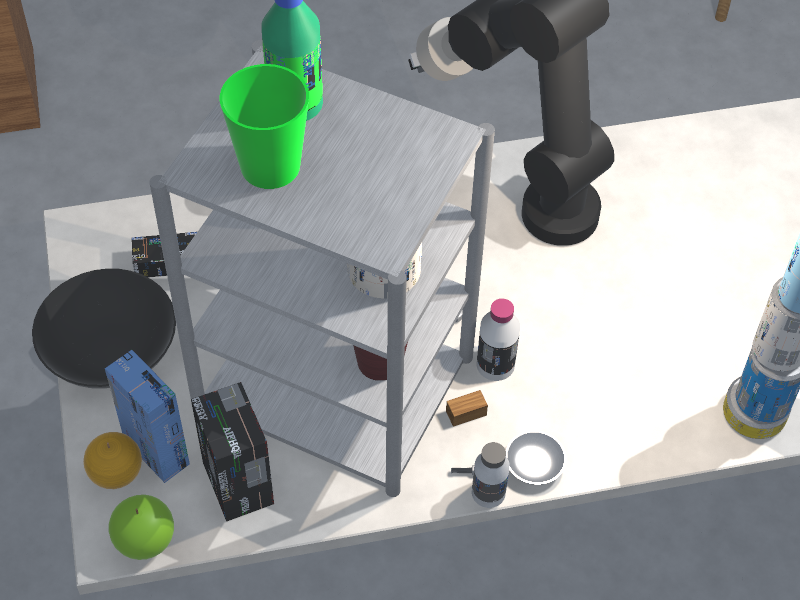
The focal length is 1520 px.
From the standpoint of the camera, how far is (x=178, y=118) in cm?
343.9

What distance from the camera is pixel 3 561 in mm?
2806

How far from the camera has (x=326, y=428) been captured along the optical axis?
1980 mm

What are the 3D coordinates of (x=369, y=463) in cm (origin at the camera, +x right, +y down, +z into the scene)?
(-3.9, 21.0, 195.1)

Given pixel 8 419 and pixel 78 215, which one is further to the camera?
pixel 8 419

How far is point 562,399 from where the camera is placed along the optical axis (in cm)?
202.3

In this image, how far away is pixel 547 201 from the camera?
7.024ft

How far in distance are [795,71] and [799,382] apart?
182.3cm

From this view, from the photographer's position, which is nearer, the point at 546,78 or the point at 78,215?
the point at 546,78

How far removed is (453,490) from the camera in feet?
6.374

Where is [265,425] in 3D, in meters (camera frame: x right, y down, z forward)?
(-0.176, 0.164, 1.982)

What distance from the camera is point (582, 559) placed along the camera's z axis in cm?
282.4

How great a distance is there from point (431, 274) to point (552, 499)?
376mm

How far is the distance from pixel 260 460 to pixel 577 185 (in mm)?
590

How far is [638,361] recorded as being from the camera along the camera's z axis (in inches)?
81.09

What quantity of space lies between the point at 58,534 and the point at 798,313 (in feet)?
5.219

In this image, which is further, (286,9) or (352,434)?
(352,434)
